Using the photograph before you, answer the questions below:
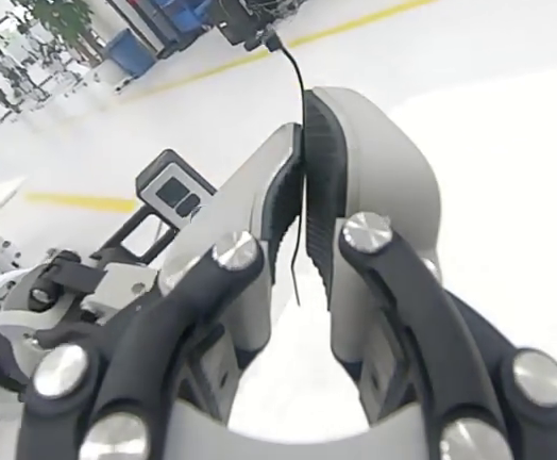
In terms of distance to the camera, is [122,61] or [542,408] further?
[122,61]

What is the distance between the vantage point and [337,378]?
1.460 feet

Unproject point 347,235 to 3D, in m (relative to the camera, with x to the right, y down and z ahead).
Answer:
(0.012, 0.000, 0.081)

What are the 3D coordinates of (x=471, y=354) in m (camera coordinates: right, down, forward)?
(0.027, 0.016, 0.070)

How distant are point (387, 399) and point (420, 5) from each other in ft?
8.77

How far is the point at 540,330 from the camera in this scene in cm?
35.6

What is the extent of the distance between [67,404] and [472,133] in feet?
1.74

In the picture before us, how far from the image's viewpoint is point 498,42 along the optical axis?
1708mm

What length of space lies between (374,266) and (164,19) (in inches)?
213.47

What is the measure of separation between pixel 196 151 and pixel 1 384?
8.637 feet

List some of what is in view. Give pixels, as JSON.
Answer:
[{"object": "tie", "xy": [290, 58]}]

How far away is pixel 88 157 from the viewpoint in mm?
4172

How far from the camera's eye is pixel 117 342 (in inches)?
3.06

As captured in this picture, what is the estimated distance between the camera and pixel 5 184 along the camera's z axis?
2.62 metres

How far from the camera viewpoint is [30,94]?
5.82 meters

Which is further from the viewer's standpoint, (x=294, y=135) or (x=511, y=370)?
(x=294, y=135)

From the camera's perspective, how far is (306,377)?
1.534 feet

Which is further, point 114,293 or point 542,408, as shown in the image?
point 114,293
